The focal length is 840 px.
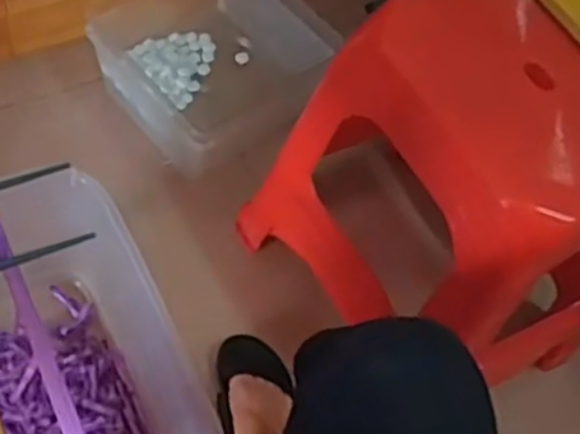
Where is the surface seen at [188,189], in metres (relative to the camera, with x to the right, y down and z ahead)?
(-0.166, -0.046, 1.358)

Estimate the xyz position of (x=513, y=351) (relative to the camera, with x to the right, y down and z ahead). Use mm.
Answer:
(330, 204, 1330)

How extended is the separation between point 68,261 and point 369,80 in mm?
520

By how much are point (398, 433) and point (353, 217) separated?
0.840 m

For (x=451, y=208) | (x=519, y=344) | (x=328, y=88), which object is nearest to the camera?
(x=451, y=208)

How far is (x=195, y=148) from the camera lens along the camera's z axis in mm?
1216

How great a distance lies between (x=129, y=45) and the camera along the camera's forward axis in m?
1.404

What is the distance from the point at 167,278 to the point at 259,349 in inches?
9.61

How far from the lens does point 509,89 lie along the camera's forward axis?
0.912 meters

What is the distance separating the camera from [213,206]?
1.352 m

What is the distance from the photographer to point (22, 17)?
4.292ft

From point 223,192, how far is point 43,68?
36.4 centimetres

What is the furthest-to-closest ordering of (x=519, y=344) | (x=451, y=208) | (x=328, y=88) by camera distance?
1. (x=519, y=344)
2. (x=328, y=88)
3. (x=451, y=208)

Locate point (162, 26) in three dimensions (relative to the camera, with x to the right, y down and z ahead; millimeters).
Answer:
(-217, -325, 1419)

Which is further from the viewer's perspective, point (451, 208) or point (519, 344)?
point (519, 344)

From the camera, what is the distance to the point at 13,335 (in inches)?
45.47

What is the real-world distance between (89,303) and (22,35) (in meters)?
0.471

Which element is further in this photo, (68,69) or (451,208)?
(68,69)

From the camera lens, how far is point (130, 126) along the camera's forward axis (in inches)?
53.97

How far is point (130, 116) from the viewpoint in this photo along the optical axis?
135.2 cm

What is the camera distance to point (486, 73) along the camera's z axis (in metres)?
0.906

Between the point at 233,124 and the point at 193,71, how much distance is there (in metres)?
0.136

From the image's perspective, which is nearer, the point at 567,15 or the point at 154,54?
the point at 567,15
